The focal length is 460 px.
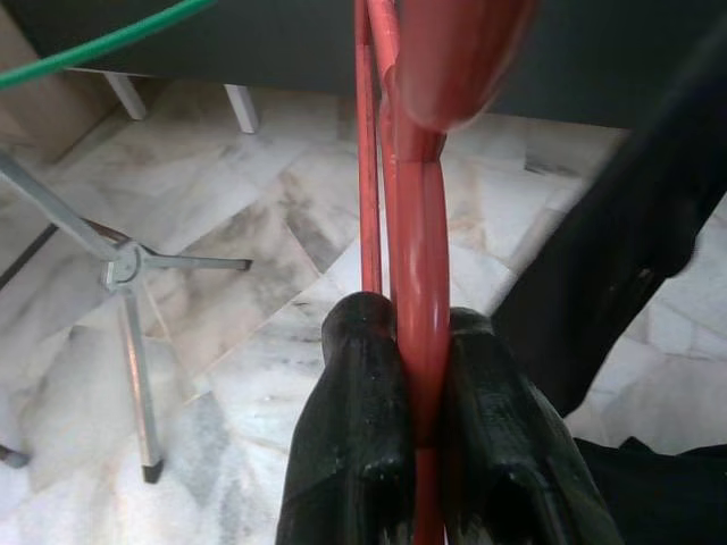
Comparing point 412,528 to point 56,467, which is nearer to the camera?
point 412,528

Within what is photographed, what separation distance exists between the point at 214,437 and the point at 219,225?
496 millimetres

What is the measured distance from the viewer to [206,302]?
0.95m

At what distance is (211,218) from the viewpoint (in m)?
1.09

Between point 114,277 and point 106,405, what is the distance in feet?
1.08

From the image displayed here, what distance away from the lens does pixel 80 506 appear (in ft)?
2.48

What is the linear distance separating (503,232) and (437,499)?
0.95 metres

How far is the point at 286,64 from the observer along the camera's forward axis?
951 millimetres

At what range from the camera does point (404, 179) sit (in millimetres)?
72

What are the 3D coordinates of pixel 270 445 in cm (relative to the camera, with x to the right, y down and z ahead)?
(-16.2, 28.7, 77.1)

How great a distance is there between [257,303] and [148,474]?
352mm

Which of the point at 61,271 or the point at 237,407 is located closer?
the point at 237,407

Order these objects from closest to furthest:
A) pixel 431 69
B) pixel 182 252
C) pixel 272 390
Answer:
pixel 431 69 < pixel 272 390 < pixel 182 252

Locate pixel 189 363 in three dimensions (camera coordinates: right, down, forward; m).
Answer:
(-0.339, 0.170, 0.874)

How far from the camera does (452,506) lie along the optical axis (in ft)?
0.22

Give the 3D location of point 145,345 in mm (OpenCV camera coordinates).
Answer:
(-438, 141, 906)

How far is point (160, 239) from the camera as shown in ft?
3.52

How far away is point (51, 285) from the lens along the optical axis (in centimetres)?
102.0

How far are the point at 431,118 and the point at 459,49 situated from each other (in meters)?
0.01

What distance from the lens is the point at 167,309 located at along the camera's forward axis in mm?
951

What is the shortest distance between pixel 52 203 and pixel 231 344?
1.355ft

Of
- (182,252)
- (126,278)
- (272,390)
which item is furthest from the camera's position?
(182,252)
